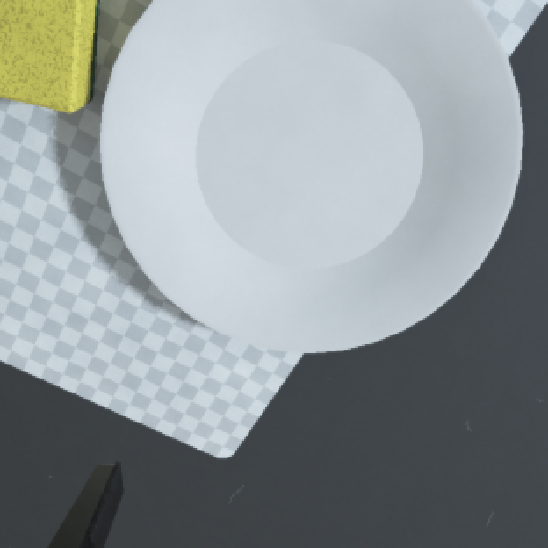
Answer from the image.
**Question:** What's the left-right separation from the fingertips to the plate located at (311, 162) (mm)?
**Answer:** left by 2 millimetres

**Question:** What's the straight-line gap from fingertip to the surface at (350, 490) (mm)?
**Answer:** approx. 366 millimetres

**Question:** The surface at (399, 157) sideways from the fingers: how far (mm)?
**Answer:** right by 44 millimetres

